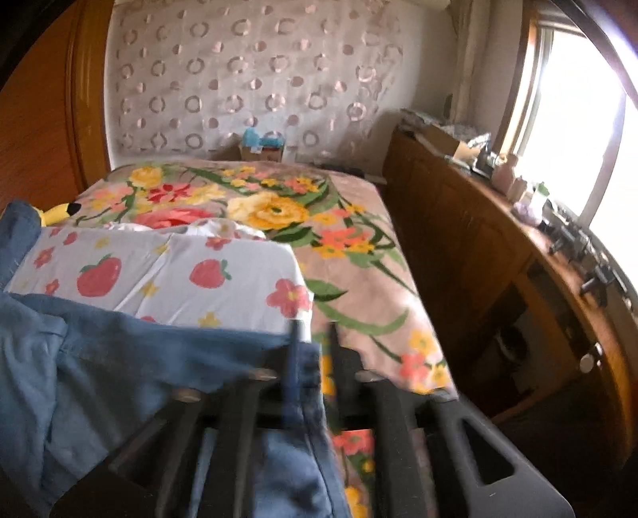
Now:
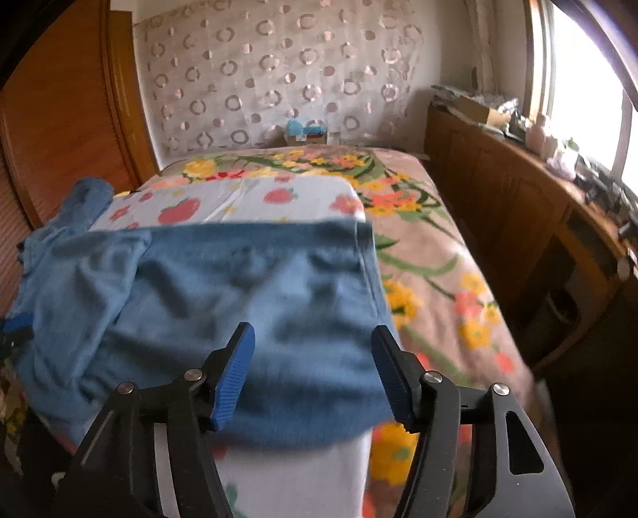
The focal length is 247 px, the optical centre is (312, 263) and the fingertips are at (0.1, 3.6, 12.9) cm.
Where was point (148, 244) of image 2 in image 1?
[63, 336]
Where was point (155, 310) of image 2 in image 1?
[85, 433]
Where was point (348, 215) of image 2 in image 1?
[289, 318]
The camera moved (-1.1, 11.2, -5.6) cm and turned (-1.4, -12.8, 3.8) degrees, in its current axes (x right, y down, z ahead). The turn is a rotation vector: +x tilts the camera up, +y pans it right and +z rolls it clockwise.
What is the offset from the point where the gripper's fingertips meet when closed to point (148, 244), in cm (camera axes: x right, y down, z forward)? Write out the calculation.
Match in image 1: (63, 336)
Lens distortion: too large to triangulate
Estimated depth ≈ 25.7 cm
Right of the camera ≈ -20.5 cm
Down from the camera ≈ -2.5 cm
Offset = (right, down, depth) - fingertips = (-20.5, -2.5, 25.7) - (0.1, 3.6, 12.9) = (-20.6, -6.1, 12.8) cm
Would closing now pinch that exact spot? no
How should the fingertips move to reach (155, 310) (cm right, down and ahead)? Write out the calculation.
Match in image 1: (85, 433)
Lens distortion: too large to triangulate
Estimated depth ≈ 20.0 cm
Right of the camera ≈ -15.2 cm
Down from the camera ≈ 4.5 cm
Offset = (right, down, depth) - fingertips = (-15.2, 4.5, 20.0) - (0.1, 3.6, 12.9) = (-15.3, 0.9, 7.1) cm
Would closing now pinch that exact spot? no
